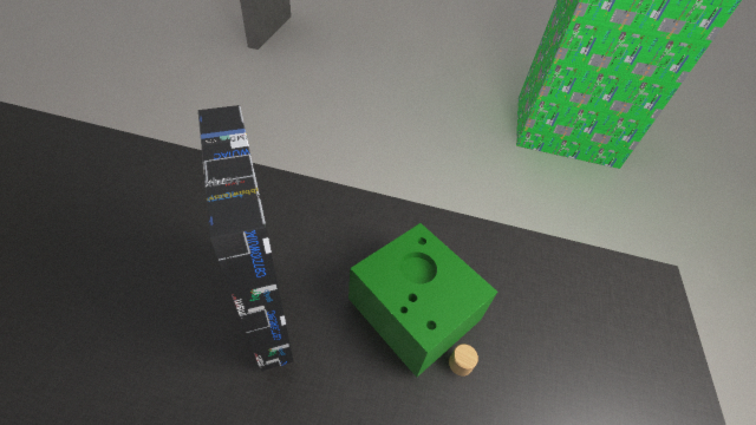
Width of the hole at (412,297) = 12 mm
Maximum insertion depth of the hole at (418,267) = 12 mm
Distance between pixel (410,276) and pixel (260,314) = 197 mm
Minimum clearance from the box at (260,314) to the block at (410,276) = 87 mm
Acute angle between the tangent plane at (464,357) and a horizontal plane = 0°
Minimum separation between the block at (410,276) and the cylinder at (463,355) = 8 mm
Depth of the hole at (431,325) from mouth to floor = 9 mm
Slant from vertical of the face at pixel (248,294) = 0°
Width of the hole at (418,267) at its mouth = 47 mm
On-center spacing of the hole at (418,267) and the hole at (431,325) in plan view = 77 mm
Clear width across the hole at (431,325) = 12 mm
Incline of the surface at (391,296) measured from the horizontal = 0°
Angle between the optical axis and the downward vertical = 42°
